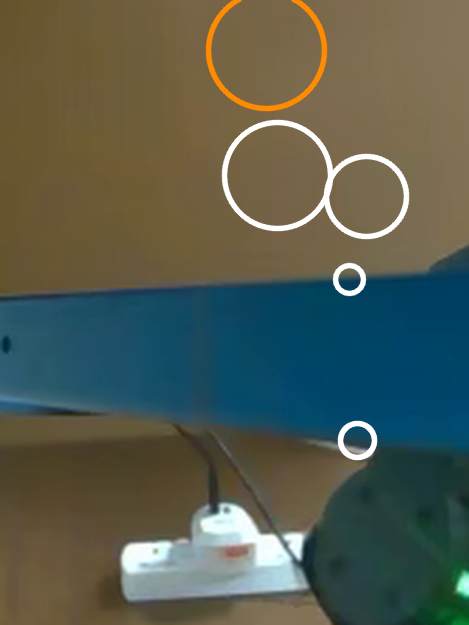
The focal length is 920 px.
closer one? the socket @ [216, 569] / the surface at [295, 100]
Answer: The socket @ [216, 569].
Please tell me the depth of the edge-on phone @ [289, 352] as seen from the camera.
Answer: About 85 mm.
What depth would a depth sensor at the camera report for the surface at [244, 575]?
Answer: About 711 mm.
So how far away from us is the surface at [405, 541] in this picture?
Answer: About 303 mm.
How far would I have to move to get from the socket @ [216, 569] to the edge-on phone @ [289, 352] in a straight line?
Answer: About 655 mm.
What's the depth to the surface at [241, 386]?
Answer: About 89 mm.
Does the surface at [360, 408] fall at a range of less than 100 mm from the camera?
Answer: Yep.
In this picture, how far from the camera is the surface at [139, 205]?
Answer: About 1054 mm.
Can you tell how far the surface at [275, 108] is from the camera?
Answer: About 1049 mm.
